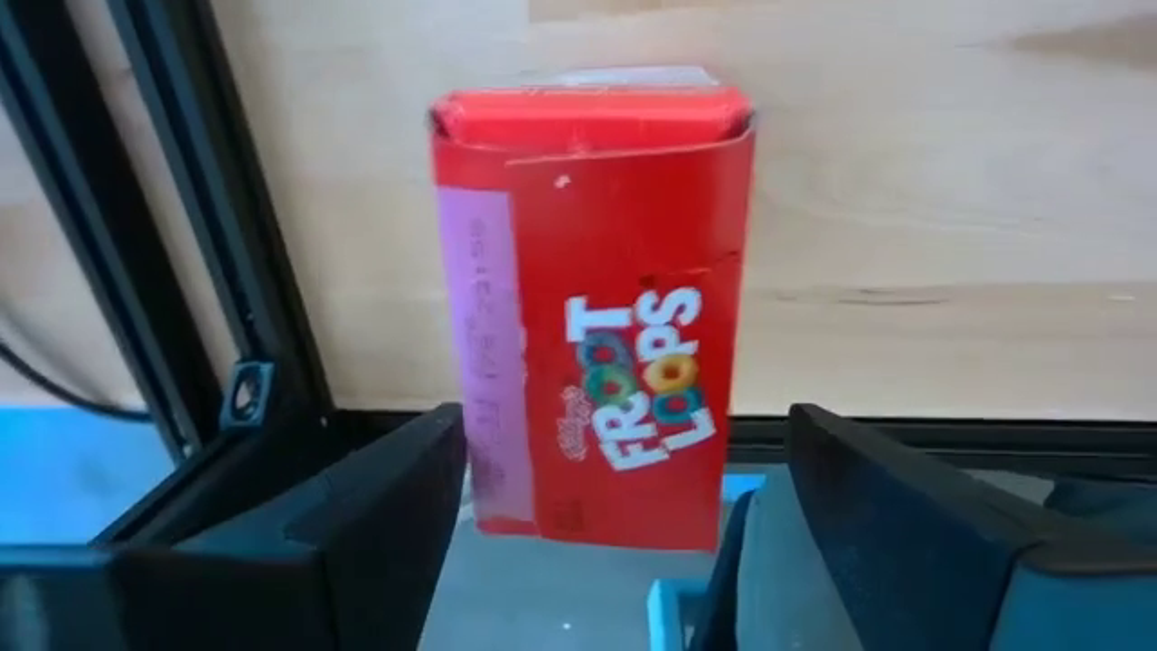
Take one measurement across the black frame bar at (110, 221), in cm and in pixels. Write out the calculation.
True span ≈ 3.3 cm
Edge pixels: (68, 240), (146, 206)
Apparent span = √((146 - 68)² + (240 - 206)²) = 85 px
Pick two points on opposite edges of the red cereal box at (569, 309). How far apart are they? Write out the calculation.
True span ≈ 3.9 cm
Edge pixels: (451, 309), (736, 309)
Apparent span = 736 - 451 = 285 px
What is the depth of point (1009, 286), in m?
0.188
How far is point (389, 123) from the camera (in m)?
0.199
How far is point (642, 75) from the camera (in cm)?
17.7
